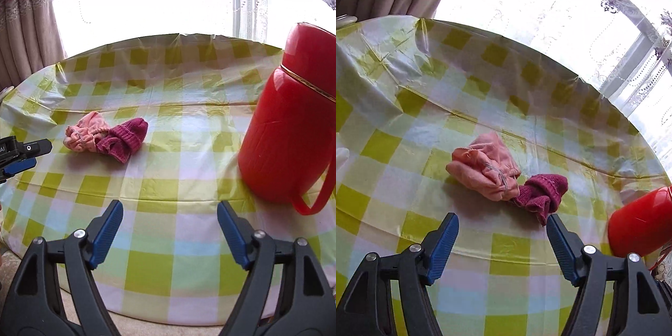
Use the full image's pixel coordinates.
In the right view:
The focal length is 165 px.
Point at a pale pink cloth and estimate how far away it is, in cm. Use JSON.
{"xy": [483, 170], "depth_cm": 19.5}
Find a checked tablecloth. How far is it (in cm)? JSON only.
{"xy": [370, 148], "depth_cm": 19.4}
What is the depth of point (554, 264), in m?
0.210
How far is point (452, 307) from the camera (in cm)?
13.2
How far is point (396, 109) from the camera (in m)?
0.237
